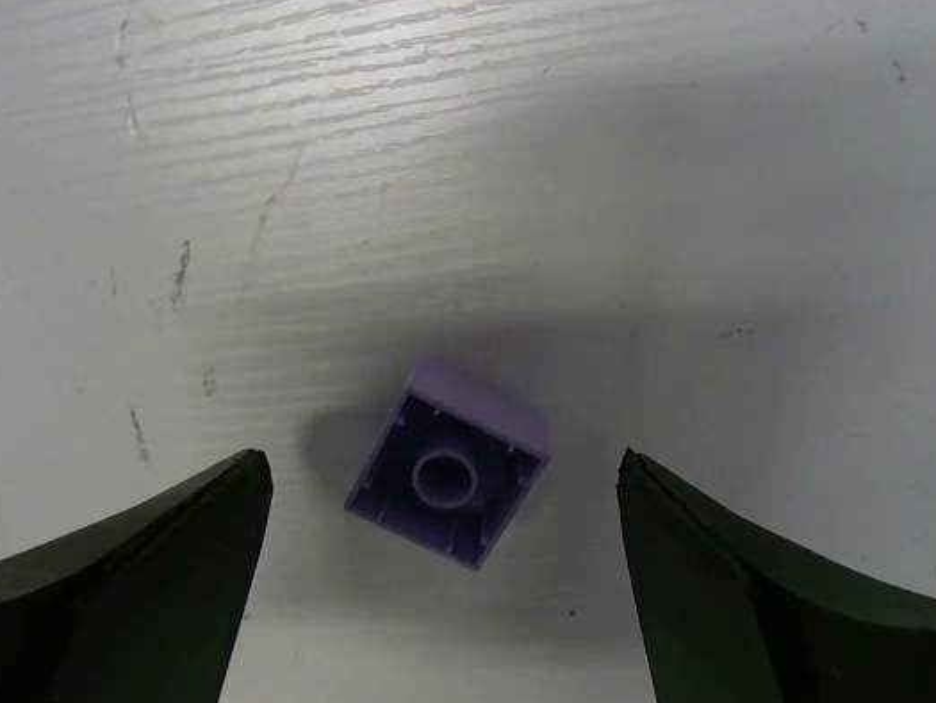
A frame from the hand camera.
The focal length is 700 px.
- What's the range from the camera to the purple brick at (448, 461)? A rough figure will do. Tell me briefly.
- 14 cm from the camera.
